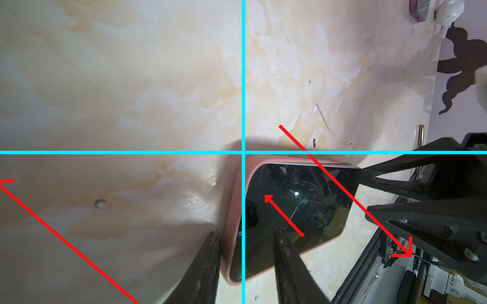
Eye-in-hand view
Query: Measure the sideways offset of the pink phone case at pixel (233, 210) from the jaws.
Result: left by 6 mm
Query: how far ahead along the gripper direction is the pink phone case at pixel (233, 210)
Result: about 7 mm
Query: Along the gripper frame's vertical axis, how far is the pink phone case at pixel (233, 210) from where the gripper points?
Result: up by 16 mm
